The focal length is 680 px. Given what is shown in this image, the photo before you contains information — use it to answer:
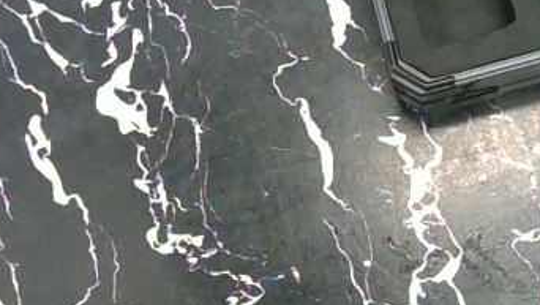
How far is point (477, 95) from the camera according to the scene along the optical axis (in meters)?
0.32

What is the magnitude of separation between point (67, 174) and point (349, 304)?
17.0cm

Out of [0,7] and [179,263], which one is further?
[0,7]

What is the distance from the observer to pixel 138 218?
37.5 centimetres

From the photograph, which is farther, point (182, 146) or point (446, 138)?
point (182, 146)

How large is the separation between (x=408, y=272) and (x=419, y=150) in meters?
0.06

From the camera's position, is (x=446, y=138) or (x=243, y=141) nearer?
(x=446, y=138)

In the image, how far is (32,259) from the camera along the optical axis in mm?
387

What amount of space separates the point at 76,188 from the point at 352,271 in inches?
6.22

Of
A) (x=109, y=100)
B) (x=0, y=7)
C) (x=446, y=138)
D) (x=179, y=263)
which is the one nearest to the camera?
(x=446, y=138)

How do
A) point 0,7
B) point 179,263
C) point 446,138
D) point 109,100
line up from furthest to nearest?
point 0,7
point 109,100
point 179,263
point 446,138

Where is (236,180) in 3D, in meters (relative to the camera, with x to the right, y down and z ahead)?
(-0.017, 0.016, 0.365)

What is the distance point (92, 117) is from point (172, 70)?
5.2 cm

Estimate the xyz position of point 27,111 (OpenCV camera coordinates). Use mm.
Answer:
(-132, -21, 401)

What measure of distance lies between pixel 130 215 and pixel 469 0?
20.5 cm

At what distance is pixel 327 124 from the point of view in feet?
1.17

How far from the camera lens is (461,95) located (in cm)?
30.9

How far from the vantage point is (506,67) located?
0.29m

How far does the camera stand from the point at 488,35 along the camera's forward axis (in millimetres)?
292

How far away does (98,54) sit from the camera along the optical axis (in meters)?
0.40

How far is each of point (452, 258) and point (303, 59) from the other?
0.13 m

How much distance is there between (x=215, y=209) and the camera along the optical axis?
0.36 meters

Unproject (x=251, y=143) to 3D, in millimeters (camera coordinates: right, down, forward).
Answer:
(-8, -4, 366)
